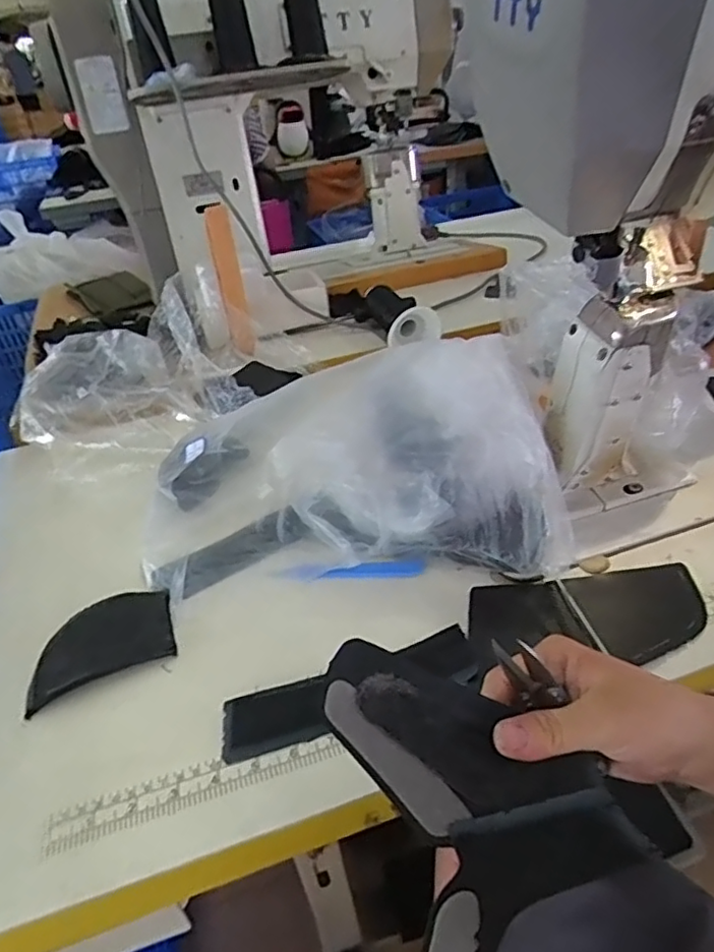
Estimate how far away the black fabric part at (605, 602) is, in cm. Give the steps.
Edges: (468, 637), (706, 608)
Physical size ~ 17.9 cm
Size in the image = sqrt((706 - 468)**2 + (637 - 608)**2) = 240 px
Focal length ~ 620 px
Depth = focal length * physical size / size in the image = 620 * 17.9 / 240 = 46.2 cm
